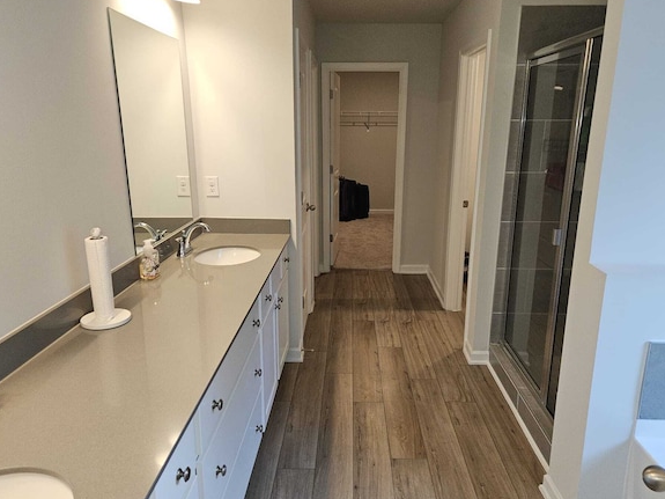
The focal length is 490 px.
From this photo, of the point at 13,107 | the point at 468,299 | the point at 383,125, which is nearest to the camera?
the point at 13,107

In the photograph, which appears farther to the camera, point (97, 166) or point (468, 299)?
point (468, 299)

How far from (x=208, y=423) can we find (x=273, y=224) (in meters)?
1.75

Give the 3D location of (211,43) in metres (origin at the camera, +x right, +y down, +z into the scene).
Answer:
(-0.68, -1.16, 2.80)

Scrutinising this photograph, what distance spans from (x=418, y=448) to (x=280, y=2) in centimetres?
245

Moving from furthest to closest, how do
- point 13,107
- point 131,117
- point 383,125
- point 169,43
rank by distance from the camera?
point 383,125, point 169,43, point 131,117, point 13,107

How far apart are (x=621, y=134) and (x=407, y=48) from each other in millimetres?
3403

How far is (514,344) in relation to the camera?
3.07 metres

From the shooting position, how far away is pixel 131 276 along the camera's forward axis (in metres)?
2.11

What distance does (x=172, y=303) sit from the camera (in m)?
1.90

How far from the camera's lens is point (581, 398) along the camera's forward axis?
180 cm

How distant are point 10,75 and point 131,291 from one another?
3.07 feet

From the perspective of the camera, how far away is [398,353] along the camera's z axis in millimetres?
3367

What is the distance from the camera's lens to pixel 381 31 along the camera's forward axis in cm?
463

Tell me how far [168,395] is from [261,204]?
72.4 inches

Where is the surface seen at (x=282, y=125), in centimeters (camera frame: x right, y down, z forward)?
(-29, -72, 288)

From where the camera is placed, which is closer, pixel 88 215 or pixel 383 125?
pixel 88 215

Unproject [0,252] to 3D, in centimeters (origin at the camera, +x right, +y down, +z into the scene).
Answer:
(-90, 1, 133)

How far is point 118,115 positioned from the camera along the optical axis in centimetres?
203

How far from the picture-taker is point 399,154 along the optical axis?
191 inches

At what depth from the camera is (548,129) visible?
8.85 feet

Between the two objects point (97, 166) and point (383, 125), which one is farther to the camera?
point (383, 125)

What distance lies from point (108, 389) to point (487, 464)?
175 cm
